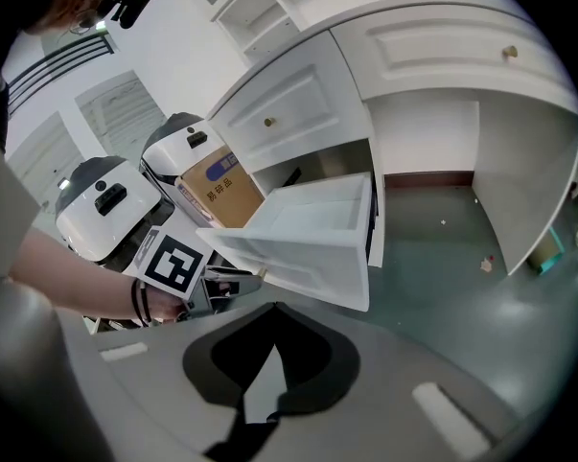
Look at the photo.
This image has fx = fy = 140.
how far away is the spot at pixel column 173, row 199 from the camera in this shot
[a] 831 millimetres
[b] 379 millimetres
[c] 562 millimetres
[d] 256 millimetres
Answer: [a] 831 millimetres
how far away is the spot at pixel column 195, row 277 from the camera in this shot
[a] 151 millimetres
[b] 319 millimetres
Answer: [a] 151 millimetres
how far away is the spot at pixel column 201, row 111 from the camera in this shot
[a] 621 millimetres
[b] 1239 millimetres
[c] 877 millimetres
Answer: [c] 877 millimetres
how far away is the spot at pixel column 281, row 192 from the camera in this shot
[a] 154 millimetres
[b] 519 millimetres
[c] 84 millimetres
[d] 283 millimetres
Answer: [b] 519 millimetres
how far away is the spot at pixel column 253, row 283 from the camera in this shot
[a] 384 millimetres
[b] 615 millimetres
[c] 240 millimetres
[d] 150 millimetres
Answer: [c] 240 millimetres
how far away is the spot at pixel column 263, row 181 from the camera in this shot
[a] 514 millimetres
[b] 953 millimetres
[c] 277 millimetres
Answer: [a] 514 millimetres
